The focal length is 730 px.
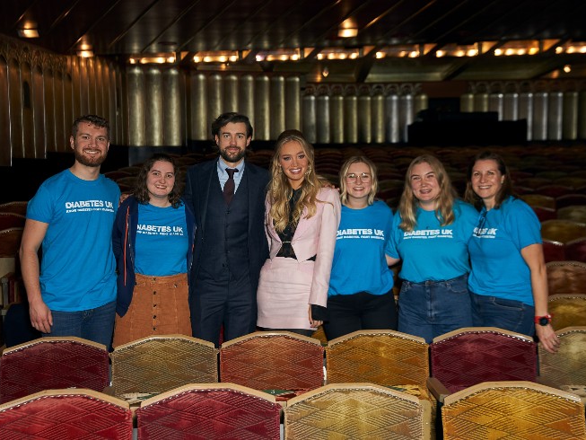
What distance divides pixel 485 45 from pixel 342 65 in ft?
17.2

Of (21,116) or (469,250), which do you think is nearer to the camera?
(469,250)

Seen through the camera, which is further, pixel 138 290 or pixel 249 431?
pixel 138 290

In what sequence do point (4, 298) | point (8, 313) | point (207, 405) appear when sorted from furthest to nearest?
point (4, 298) → point (8, 313) → point (207, 405)

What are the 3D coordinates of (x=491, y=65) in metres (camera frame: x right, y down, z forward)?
(6.53, -5.10, 24.29)

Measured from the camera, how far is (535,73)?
2451 centimetres

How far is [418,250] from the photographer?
3.89 meters

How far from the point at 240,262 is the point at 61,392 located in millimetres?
1525

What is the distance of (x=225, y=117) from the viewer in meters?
3.82

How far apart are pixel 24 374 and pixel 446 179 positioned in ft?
7.58

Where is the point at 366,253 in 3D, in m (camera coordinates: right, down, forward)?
(0.39, 0.18, 3.90)

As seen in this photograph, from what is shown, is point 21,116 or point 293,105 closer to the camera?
point 21,116

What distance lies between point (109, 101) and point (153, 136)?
5.62 ft

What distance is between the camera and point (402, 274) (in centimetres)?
396

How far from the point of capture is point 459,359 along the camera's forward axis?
338 centimetres

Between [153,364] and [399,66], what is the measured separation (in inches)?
863

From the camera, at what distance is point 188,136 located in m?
19.8

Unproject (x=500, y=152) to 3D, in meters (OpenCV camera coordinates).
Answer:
(4.53, -1.48, 16.13)

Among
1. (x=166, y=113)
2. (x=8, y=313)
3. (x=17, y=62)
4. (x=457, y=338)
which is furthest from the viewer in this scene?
(x=166, y=113)

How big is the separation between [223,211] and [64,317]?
0.98m

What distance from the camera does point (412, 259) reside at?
12.8 ft

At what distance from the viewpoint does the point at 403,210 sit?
3958 mm

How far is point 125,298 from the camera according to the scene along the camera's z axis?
12.6 ft
